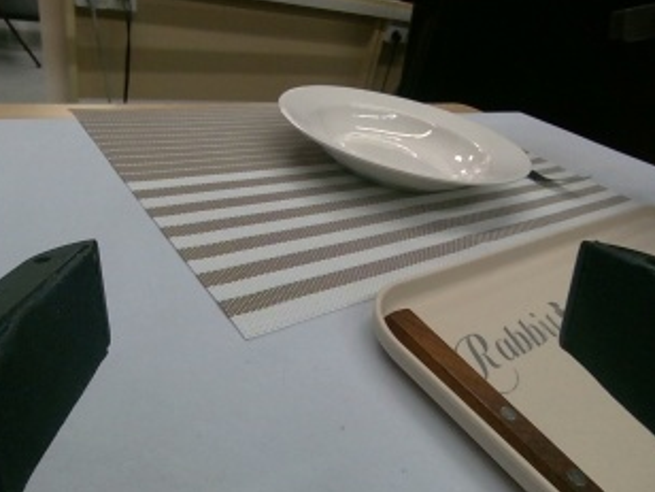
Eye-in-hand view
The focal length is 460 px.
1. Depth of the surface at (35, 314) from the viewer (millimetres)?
63 millimetres.
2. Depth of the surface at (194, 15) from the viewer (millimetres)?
1471 millimetres.
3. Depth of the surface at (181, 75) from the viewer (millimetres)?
1549 millimetres.
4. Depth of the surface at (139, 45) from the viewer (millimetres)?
1411 millimetres.
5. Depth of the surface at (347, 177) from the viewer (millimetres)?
372 millimetres.
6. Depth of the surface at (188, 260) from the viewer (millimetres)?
231 millimetres.
